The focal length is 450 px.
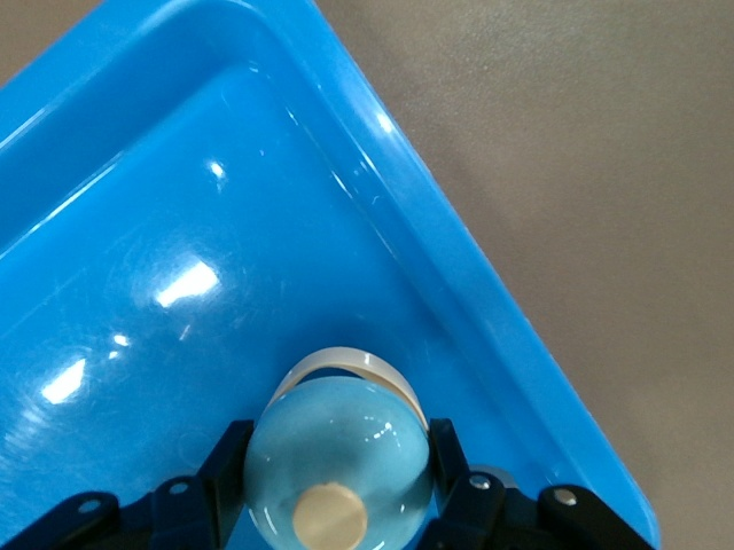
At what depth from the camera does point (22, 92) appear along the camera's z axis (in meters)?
0.131

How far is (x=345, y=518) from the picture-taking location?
115mm

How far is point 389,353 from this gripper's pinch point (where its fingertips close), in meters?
0.036

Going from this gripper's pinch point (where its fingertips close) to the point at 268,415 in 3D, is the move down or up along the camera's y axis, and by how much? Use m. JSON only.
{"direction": "up", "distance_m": 0.018}

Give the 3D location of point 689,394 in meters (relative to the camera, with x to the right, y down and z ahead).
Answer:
(0.130, 0.048, 0.178)

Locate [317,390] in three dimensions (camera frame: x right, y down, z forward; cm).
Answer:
(-1.5, 3.3, 13.1)

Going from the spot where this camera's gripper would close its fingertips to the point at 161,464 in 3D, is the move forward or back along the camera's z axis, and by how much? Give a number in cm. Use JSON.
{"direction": "forward", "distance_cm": 2.1}

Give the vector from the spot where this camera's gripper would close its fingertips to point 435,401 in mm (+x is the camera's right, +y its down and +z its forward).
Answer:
(37, -10, 12)

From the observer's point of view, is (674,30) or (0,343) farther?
(0,343)

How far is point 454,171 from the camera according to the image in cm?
16.5

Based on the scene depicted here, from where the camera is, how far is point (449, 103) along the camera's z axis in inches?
6.33

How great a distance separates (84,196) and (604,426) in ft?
0.739

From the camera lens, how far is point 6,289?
174mm

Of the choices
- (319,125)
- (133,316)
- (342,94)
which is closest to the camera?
(342,94)

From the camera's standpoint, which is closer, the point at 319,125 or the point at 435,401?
the point at 319,125

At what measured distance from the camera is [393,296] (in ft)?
0.557

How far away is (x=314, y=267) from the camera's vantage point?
0.169m

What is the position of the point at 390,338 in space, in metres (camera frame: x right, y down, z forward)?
(0.008, 0.024, 0.173)

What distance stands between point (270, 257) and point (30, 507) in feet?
0.496

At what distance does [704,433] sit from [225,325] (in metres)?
0.200

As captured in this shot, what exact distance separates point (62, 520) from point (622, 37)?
0.218 metres

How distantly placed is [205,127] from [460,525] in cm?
14.9

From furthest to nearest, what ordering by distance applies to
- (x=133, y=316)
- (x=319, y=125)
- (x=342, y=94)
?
(x=133, y=316) > (x=319, y=125) > (x=342, y=94)

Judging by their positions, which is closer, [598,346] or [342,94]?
[342,94]

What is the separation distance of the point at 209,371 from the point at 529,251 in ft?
0.441

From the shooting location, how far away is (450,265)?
0.139 meters

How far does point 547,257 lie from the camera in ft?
0.557
